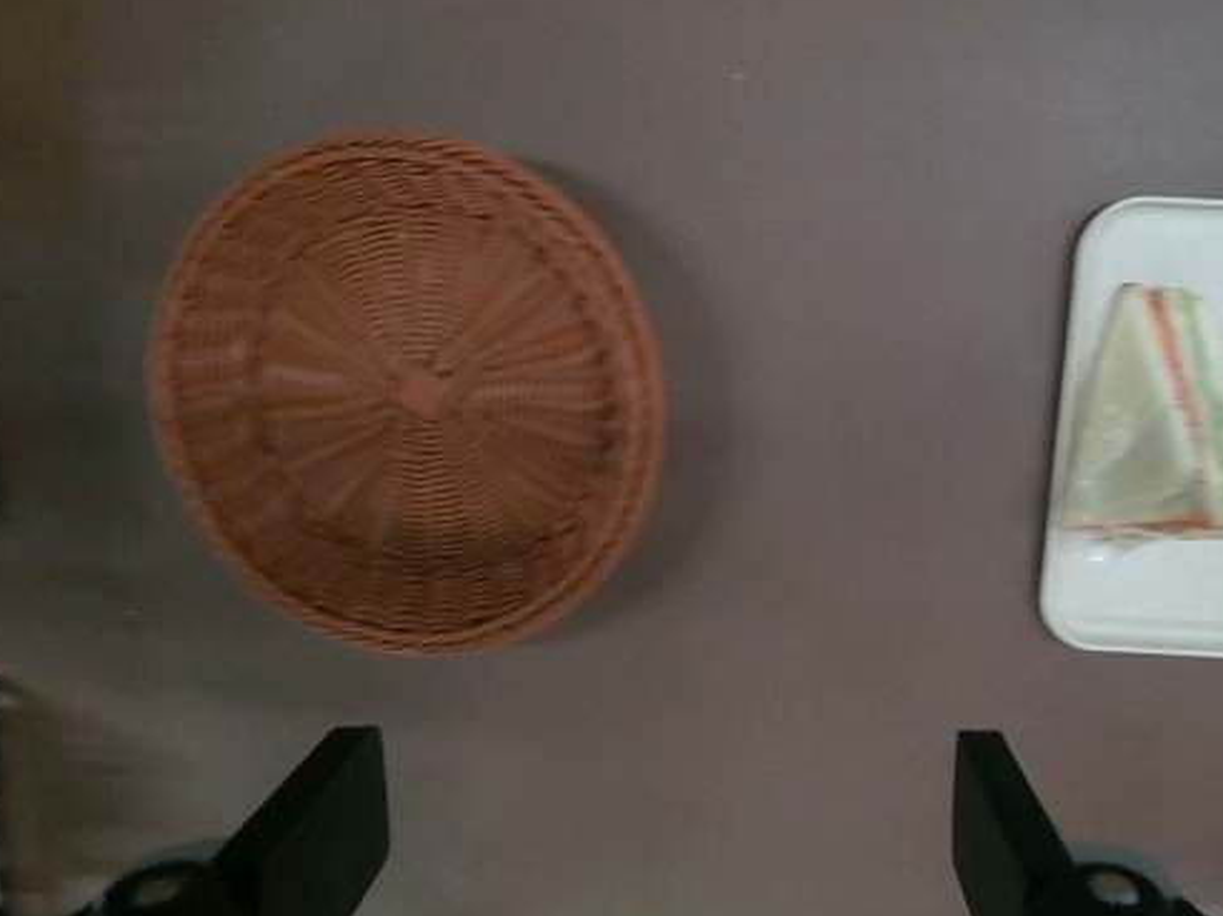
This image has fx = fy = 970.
Question: What's the basket's width? Round it. Tell me briefly.
Answer: 29 cm or so.

Question: what is distance of the basket to the camera
Round it. Tell me briefly.
Answer: 57 cm or so.

